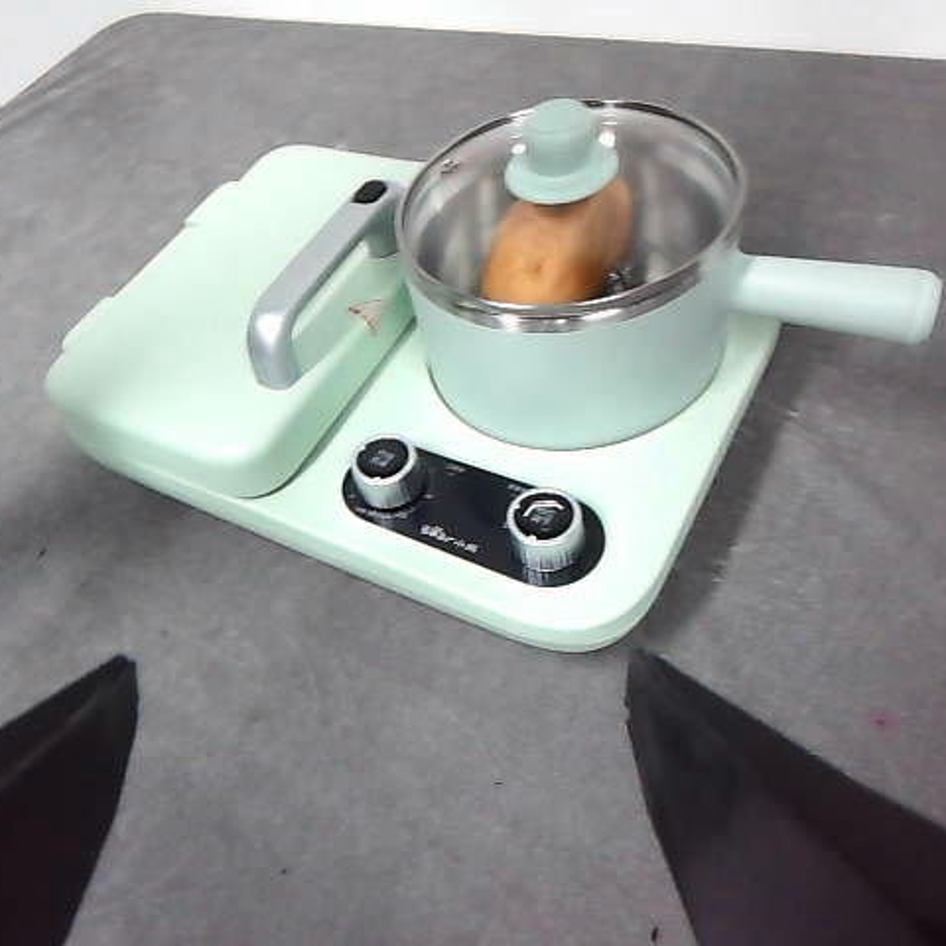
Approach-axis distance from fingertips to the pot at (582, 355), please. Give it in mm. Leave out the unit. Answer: 270
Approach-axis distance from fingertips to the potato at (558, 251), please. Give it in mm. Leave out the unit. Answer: 314
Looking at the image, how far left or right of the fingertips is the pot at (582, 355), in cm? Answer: 8.7 to the right
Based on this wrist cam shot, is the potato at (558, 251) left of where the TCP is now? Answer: No.
